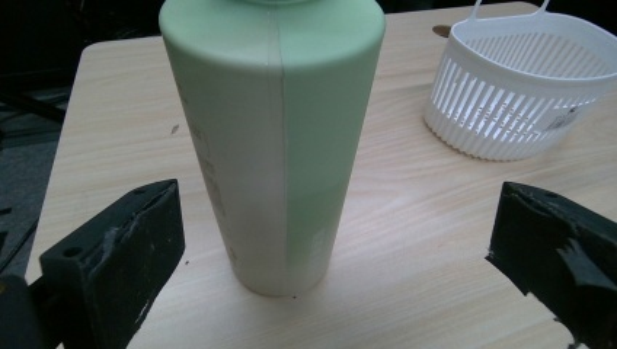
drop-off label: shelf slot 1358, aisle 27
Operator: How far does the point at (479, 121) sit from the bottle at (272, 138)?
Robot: ~0.26 m.
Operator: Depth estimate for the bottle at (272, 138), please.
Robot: ~0.11 m.
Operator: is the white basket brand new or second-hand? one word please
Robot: unknown
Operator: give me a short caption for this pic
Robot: green bottle between black gripper fingers
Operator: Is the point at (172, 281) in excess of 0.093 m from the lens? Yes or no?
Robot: Yes.
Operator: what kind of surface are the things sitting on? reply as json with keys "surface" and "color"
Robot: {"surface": "wood-look tabletop", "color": "light tan"}
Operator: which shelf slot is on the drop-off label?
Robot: slot 1358
